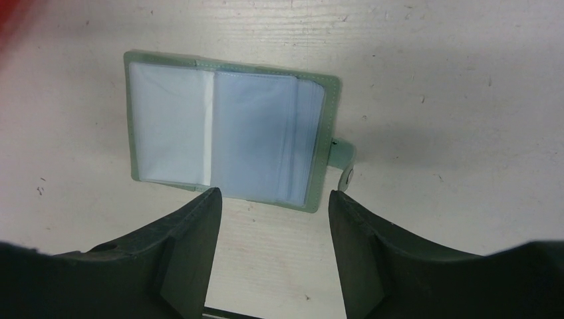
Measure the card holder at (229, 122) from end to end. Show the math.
Real span ≈ 18.1 cm
Edge pixels: (128, 117), (354, 148)
Apparent span = √((354 − 128)² + (148 − 117)²) = 228 px
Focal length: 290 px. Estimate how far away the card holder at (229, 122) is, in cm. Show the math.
Depth = focal length × real span / apparent span = 290 × 18.1 / 228 = 23.0 cm
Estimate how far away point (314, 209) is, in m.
0.229
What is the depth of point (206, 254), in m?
0.117
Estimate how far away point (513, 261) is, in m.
0.037
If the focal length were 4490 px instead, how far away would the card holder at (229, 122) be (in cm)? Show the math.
Depth = focal length × real span / apparent span = 4490 × 18.1 / 228 = 356.4 cm
